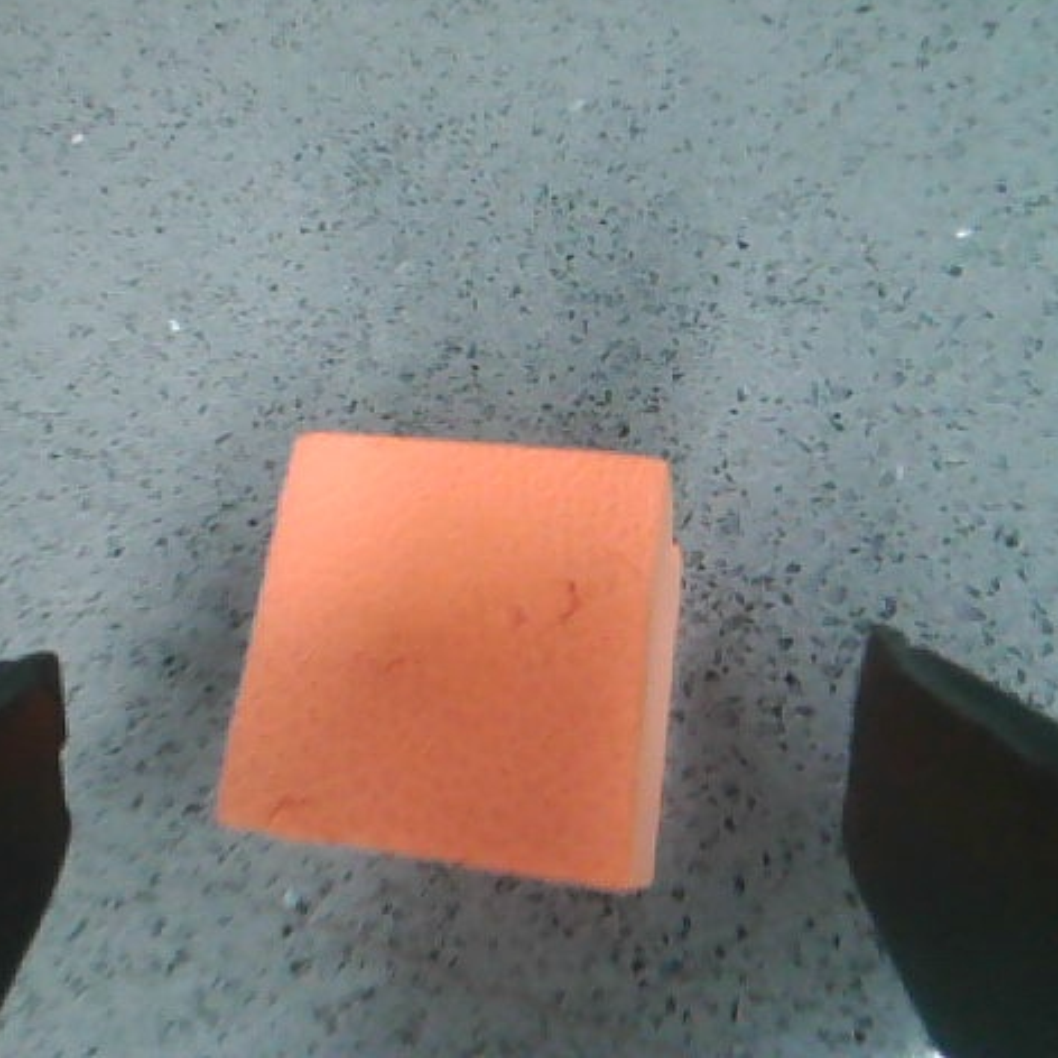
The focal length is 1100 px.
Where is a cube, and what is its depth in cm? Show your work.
Pixel: (460, 657)
Edges: (432, 858), (487, 443)
Size in pixels = √((487 − 432)² + (858 − 443)²) = 419 px
Real size ≈ 5.9 cm
Depth = focal length × real size / size in pixels = 1100 × 5.9 / 419 = 15.5 cm
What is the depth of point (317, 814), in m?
0.152
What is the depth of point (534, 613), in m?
0.155
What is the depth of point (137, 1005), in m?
0.212
